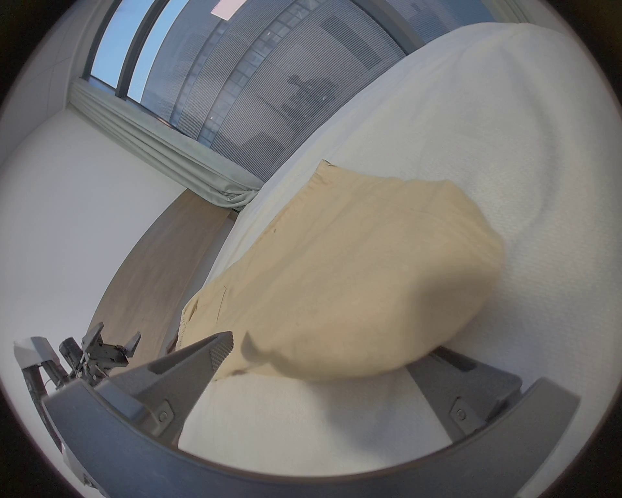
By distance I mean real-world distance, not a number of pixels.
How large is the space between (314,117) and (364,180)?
1074mm

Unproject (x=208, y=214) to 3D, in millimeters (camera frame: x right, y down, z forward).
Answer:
(-732, -256, 1082)

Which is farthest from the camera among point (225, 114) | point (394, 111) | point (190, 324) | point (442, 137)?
point (225, 114)

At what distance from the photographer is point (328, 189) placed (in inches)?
7.20

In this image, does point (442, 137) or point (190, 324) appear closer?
point (442, 137)

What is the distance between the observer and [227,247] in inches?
29.22

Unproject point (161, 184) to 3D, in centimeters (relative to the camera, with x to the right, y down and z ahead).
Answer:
(-109.9, -48.5, 94.3)

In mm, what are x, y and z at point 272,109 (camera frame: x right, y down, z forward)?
(-233, -876, 844)

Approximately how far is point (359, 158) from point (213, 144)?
1286 mm

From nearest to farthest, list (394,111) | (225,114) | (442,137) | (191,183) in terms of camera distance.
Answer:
(442,137) → (394,111) → (225,114) → (191,183)

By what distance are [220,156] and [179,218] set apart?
502mm

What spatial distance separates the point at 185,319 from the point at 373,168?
0.457 meters

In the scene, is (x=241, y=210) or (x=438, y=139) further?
(x=241, y=210)

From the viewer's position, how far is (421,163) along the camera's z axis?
0.100 meters

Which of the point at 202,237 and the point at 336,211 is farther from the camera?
the point at 202,237

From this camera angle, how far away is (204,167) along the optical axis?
37.56 inches

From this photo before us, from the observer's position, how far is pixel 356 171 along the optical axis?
0.543 feet

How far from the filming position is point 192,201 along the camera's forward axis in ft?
3.400

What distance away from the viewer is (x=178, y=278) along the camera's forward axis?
789 millimetres

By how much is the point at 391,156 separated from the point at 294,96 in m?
1.074

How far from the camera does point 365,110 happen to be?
0.286 meters

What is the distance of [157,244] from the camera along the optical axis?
0.774 m

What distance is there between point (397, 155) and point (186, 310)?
483mm
